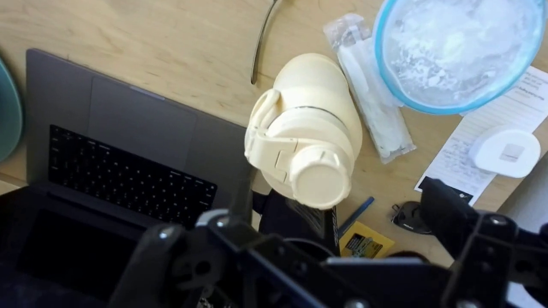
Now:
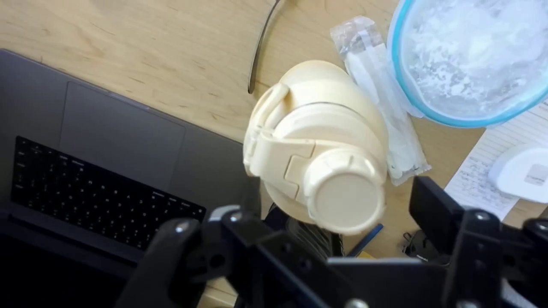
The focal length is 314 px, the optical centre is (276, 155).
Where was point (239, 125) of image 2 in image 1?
[244, 112]
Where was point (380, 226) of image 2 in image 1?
[371, 198]
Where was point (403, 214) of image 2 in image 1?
[392, 189]
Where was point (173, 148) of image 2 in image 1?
[187, 133]
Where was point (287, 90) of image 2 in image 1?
[279, 96]
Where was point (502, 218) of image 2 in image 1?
[482, 191]
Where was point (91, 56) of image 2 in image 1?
[111, 53]
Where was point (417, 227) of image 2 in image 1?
[406, 200]
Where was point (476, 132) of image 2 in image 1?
[455, 116]
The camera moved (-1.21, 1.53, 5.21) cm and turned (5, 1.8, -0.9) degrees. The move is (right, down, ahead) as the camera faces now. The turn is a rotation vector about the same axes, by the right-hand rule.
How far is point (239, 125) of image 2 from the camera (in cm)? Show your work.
Match in image 1: (244, 112)
Lens distortion: small
With the camera's turn undone = (244, 112) rotated by (-5, -1.8, 0.9) degrees = (235, 139)
Parallax in y = 139 - 125 = 14 px
Pixels from centre = 139 - 155 = -16 px
Depth = (focal length · move down - pixels from centre · move ahead) / parallax = (314 · 1.53 - (-16) · 5.21) / 14 = (480.42 - (-83.36)) / 14 = 563.78 / 14 = 40.3 cm
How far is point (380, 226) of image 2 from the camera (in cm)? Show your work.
Match in image 1: (371, 198)
Lens distortion: small
With the camera's turn undone = (371, 198) rotated by (-5, -1.8, 0.9) degrees = (361, 227)
Parallax in x = 361 - 380 = -19 px
Pixels from centre = 361 - 276 = 85 px
Depth = (focal length · move right - pixels from centre · move ahead) / parallax = (314 · (-1.21) - 85 · 5.21) / (-19) = (-379.94 - 442.85) / (-19) = -822.79 / (-19) = 43.3 cm
